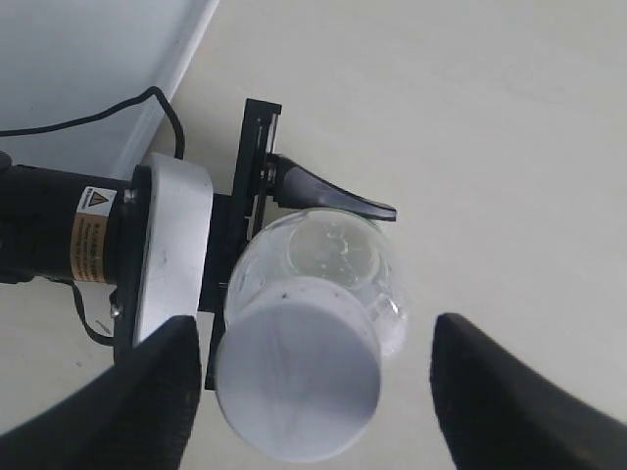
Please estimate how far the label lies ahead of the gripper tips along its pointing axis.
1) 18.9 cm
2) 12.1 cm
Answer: 2
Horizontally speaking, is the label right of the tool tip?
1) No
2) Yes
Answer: 1
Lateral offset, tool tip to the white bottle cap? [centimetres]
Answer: left: 0.5 cm
